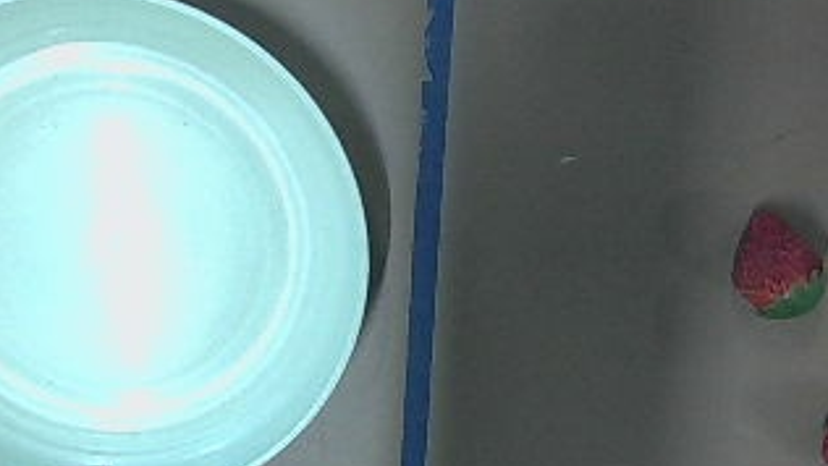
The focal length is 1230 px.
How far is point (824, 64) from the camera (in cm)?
44.7
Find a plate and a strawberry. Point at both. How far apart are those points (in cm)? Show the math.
Plate: at (95, 215), depth ≈ 45.8 cm
Strawberry: at (776, 263), depth ≈ 44.2 cm
Offset in the image plane ≈ 25.0 cm
Depth offset = 45.8 - 44.2 = 1.6 cm
Distance = √(offset in the image plane² + depth offset²) = √(25.0² + 1.6²) = 25.1 cm
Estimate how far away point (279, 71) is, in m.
0.43
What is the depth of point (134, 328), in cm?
46.8
